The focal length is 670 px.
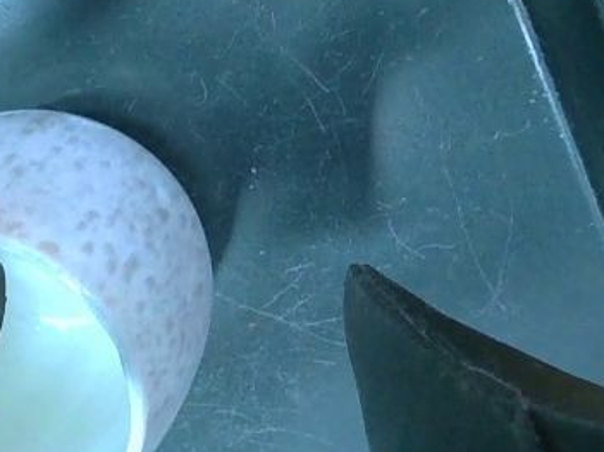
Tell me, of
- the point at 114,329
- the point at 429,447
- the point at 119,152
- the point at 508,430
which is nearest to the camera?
the point at 508,430

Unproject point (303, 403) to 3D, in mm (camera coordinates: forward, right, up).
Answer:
(239, 0, -61)

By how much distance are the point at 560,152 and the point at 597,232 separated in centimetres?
2.9

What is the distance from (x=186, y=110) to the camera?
19.8cm

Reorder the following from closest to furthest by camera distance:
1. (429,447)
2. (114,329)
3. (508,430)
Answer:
(508,430)
(429,447)
(114,329)

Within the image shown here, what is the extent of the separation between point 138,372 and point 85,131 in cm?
6.2

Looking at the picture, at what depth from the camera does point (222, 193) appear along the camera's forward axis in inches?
8.20

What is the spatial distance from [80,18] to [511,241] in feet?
0.48

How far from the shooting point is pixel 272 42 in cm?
19.2

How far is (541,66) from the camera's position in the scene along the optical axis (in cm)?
19.8

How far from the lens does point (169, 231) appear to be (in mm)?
155

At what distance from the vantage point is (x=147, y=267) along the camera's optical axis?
0.14 m

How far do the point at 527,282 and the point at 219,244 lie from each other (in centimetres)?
9.8

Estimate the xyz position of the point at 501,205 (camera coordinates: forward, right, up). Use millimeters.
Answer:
(214, 59, 7)

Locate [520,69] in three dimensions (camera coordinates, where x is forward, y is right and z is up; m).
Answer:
(0.198, 0.061, 0.045)

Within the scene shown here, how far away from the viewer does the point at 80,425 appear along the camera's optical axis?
172 mm

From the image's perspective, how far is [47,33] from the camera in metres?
0.19

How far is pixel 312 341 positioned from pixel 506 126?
0.09m

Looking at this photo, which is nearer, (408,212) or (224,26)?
(224,26)

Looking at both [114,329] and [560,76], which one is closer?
[114,329]

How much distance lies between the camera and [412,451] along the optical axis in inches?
4.28

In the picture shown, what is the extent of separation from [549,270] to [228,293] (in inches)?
3.99
